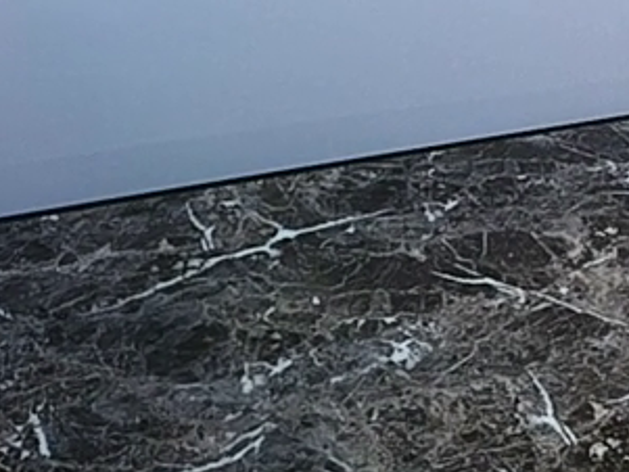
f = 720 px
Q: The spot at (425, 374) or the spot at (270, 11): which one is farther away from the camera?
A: The spot at (270, 11)
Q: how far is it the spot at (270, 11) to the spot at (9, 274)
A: 326mm
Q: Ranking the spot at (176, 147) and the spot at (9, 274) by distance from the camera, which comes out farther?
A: The spot at (176, 147)
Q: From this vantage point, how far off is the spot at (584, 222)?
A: 653mm
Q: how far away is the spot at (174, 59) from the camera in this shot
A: 617mm
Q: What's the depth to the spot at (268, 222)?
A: 638mm
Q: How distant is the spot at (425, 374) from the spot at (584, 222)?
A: 252mm
